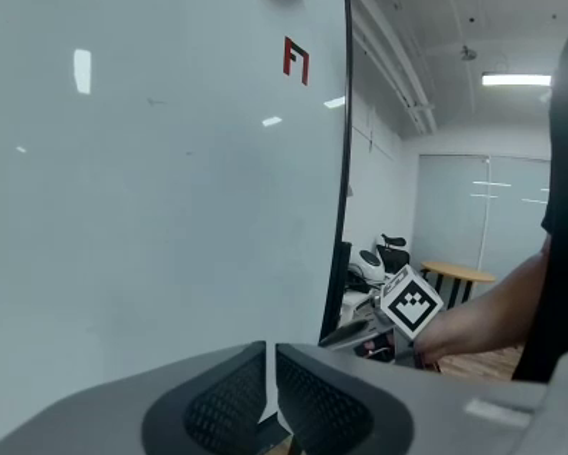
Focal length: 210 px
How far off is point 459,274 from whoever took this picture?
[A] 3.62 meters
[B] 1.61 meters
[C] 1.07 meters
[D] 2.41 meters
D
In this photo, does point 385,281 lie less than 4 meters from the point the shot was taken from?
[A] Yes
[B] No
A
Say the depth of point 368,198.
[A] 5.33 meters
[B] 0.60 meters
[C] 1.24 meters
[D] 2.57 meters
D
Determine whether point 252,256 or point 361,75 is closer to the camera.
[A] point 252,256
[B] point 361,75
A
Estimate how far from the lens point 268,191 is.
[A] 0.24 meters
[B] 0.12 meters
A
How far into the scene is point 415,109, counting from the camera?
[A] 5.37 meters
[B] 2.48 meters
B
